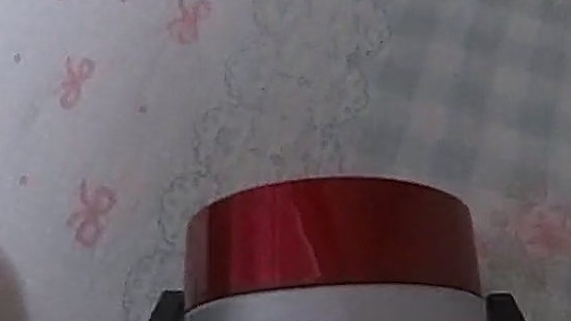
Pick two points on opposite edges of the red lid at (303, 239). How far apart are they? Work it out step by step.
True span ≈ 4.6 cm
Edges: (186, 245), (472, 231)
Apparent span = √((472 - 186)² + (245 - 231)²) = 286 px
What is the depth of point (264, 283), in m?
0.087
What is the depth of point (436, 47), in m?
0.154
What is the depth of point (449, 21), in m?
0.157
